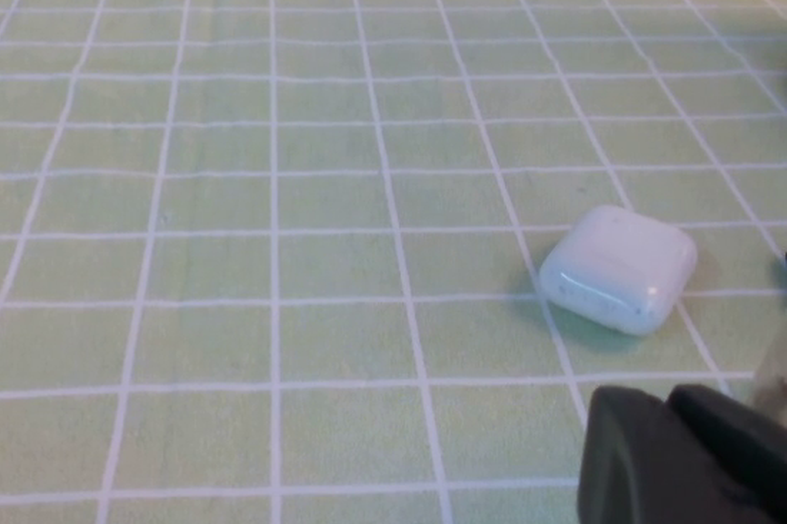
### will need to grip the white case, how wide is it
Approximately 4.3 centimetres.

### Tell me the distance from the viewpoint to the white case.
Approximately 29.3 centimetres.

